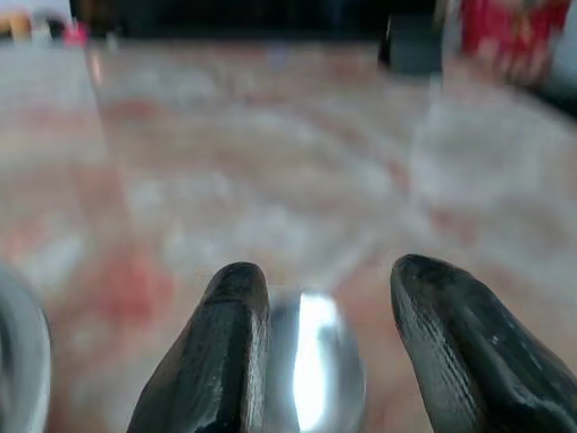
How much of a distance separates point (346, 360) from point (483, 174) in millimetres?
243

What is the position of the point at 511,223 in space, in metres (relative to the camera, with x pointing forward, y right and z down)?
(0.276, 0.134, 0.004)

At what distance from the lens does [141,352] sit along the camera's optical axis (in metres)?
0.18

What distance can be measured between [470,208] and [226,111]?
25.4 cm

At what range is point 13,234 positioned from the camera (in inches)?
9.88

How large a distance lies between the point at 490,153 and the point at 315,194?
16.6 centimetres

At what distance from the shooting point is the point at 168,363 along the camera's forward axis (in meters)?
0.07

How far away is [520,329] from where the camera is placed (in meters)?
0.07

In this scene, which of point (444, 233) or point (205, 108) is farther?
point (205, 108)

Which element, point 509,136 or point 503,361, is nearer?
point 503,361

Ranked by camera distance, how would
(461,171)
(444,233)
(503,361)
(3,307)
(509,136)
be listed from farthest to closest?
(509,136)
(461,171)
(444,233)
(3,307)
(503,361)

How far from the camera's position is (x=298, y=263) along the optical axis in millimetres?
233

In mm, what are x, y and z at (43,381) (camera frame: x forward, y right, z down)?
(111, -60, 40)

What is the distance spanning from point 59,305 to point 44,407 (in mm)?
109

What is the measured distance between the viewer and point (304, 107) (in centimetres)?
46.7

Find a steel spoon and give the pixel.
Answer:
[314,372]

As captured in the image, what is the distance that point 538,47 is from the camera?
1.30 m

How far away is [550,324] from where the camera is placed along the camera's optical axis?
0.20m
